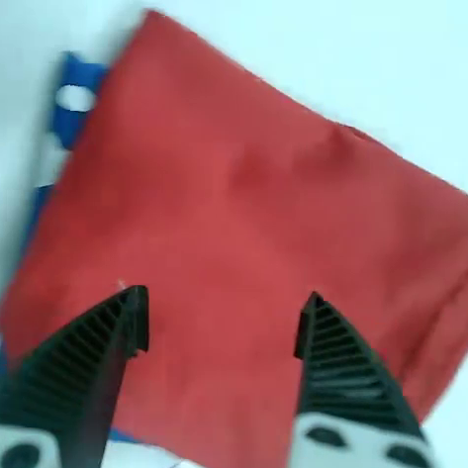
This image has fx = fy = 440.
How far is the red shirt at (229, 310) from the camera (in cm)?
19.6
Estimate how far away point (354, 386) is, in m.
0.089
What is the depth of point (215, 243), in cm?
19.3
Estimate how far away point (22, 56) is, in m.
0.181
